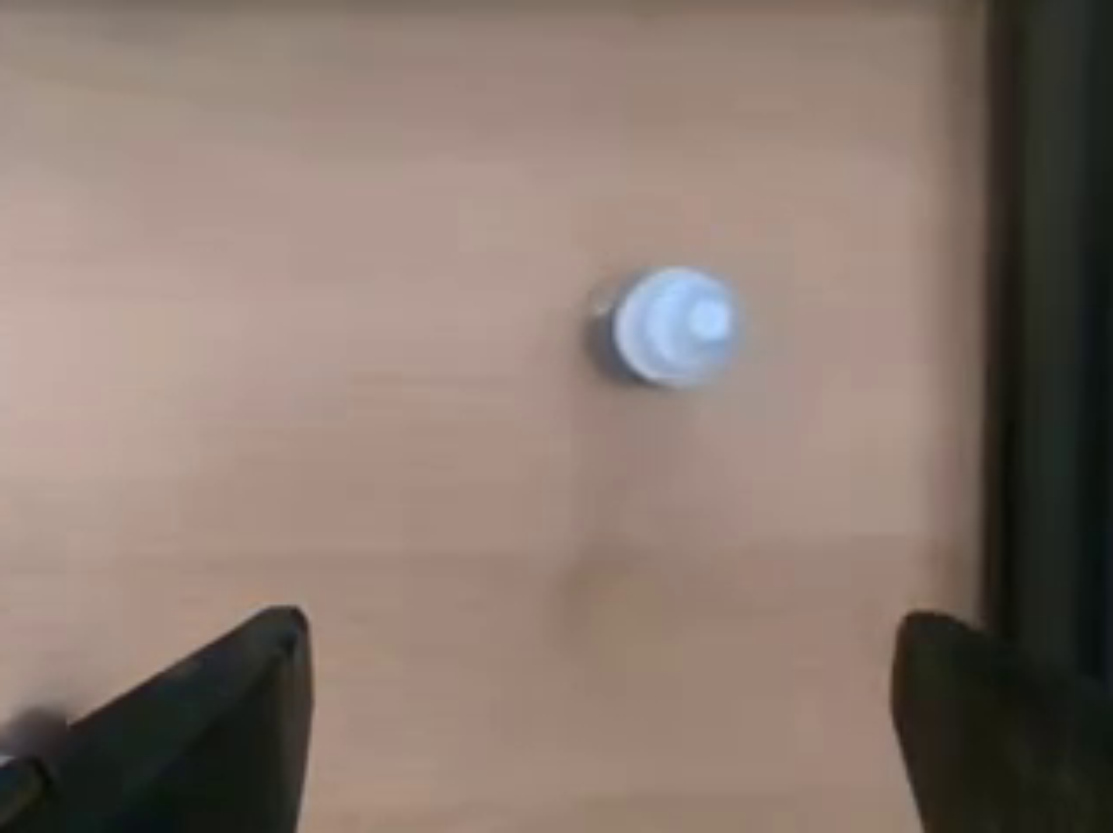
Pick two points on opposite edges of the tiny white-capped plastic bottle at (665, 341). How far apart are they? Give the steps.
True span ≈ 1.8 cm
Opposite edges: (665, 267), (665, 386)
Span in pixels = 386 − 267 = 119 px
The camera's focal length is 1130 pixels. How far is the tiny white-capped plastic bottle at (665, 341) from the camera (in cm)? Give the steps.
Depth = focal length × true span ÷ span in pixels = 1130 × 1.8 ÷ 119 = 17.1 cm
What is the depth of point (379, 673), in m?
0.20
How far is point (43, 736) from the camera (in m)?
0.20
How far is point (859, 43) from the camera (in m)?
0.20
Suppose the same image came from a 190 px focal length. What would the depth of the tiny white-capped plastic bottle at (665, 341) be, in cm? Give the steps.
Depth = focal length × true span ÷ span in pixels = 190 × 1.8 ÷ 119 = 2.9 cm
